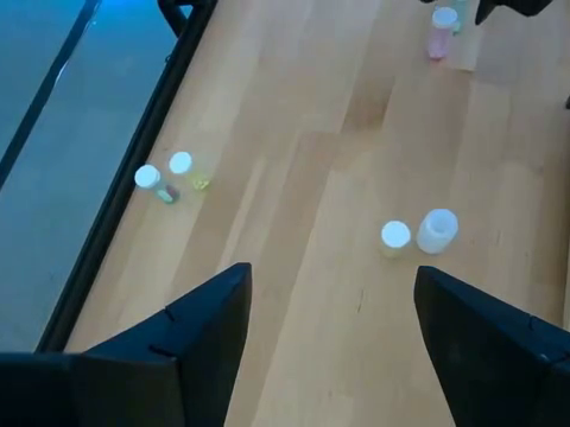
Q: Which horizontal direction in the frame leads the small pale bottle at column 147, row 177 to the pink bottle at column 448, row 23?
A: right
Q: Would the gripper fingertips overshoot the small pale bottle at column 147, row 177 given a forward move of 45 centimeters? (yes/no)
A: yes
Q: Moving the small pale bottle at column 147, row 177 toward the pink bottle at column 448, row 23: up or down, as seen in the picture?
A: up
